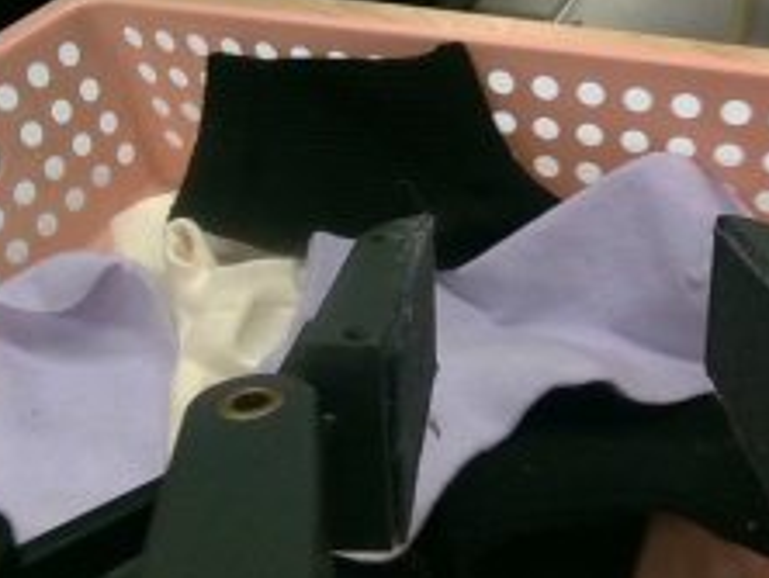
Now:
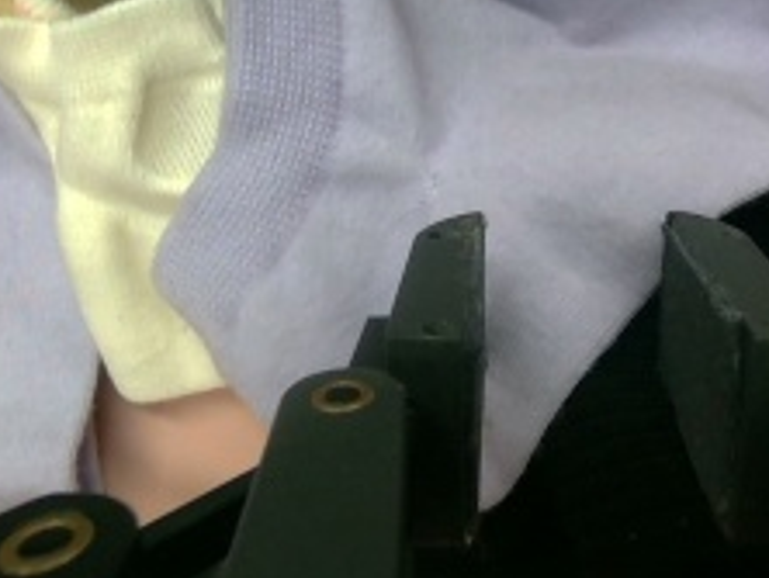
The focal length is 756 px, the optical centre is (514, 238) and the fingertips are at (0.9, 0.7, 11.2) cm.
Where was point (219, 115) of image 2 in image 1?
[288, 328]
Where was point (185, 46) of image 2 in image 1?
[281, 288]
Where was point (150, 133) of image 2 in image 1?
[247, 332]
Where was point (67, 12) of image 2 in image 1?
[219, 265]
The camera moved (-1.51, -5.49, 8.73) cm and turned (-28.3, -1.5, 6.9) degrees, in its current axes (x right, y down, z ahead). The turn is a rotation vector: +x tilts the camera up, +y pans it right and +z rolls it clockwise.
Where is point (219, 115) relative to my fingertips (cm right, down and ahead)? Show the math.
Same point in image 1: (288, 328)
Lens distortion: small
Without the rotation = (288, 328) rotated by (28.3, 1.5, -6.9) degrees = (287, -30)
Parallax in y = -30 - 115 = -145 px
Pixels from centre = -30 - 238 = -268 px
Depth = (focal length * move down - pixels from centre * move ahead) / parallax = (756 * (-5.49) - (-268) * 8.73) / (-145) = (-4150.44 - (-2339.64)) / (-145) = -1810.8 / (-145) = 12.5 cm
Right of the camera = (x - centre x) * depth / focal length = (219 - 514) * 12.5 / 756 = -4.9 cm
Down from the camera = (y - centre y) * depth / focal length = (115 - 238) * 12.5 / 756 = -2.0 cm
From the fingertips = (right, down, depth) - fingertips = (-4.9, -2.0, 12.5) - (0.9, 0.7, 11.2) = (-5.8, -2.7, 1.3) cm
Would the fingertips close on that exact spot? no
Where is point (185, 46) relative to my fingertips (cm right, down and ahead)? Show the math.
Same point in image 1: (281, 288)
Lens distortion: small
Without the rotation = (281, 288) rotated by (28.3, 1.5, -6.9) degrees = (268, -74)
Parallax in y = -74 - 46 = -120 px
Pixels from centre = -74 - 238 = -312 px
Depth = (focal length * move down - pixels from centre * move ahead) / parallax = (756 * (-5.49) - (-312) * 8.73) / (-120) = (-4150.44 - (-2723.76)) / (-120) = -1426.68 / (-120) = 11.9 cm
Right of the camera = (x - centre x) * depth / focal length = (185 - 514) * 11.9 / 756 = -5.2 cm
Down from the camera = (y - centre y) * depth / focal length = (46 - 238) * 11.9 / 756 = -3.0 cm
From the fingertips = (right, down, depth) - fingertips = (-5.2, -3.0, 11.9) - (0.9, 0.7, 11.2) = (-6.1, -3.7, 0.7) cm
Would the fingertips close on that exact spot? no
